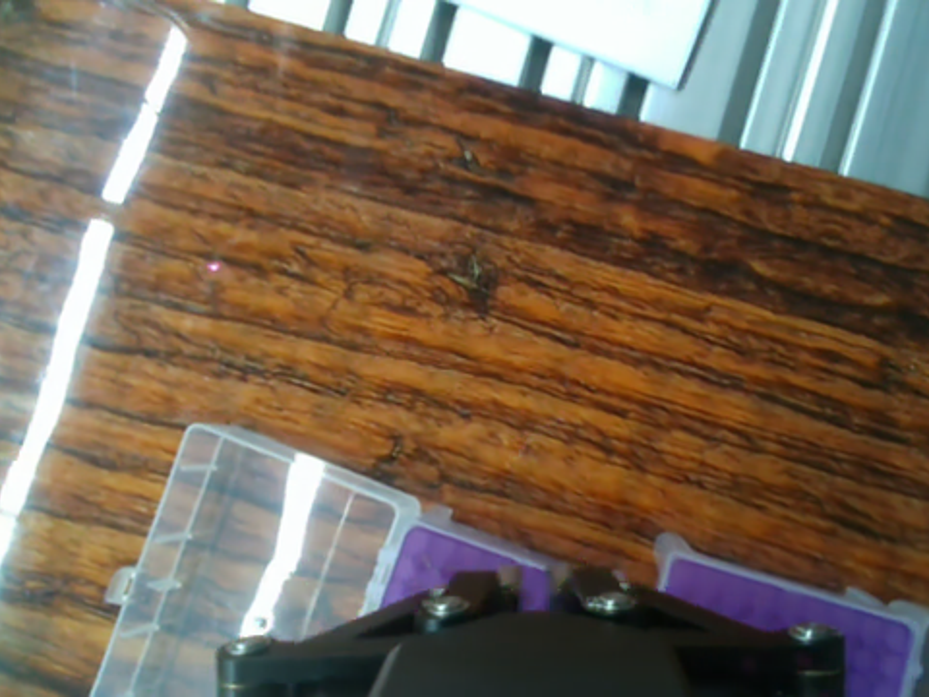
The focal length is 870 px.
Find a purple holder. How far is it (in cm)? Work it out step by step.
Position in the image: (446, 548)
Endpoints: (397, 558), (548, 564)
Apparent size = √((548 − 397)² + (564 − 558)²) = 151 px
True size ≈ 5.0 cm
Distance from the camera = focal length × true size ÷ apparent size = 870 × 5.0 ÷ 151 = 28.8 cm
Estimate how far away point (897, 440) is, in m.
0.330
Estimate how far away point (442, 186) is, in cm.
34.0
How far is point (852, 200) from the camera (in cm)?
33.5
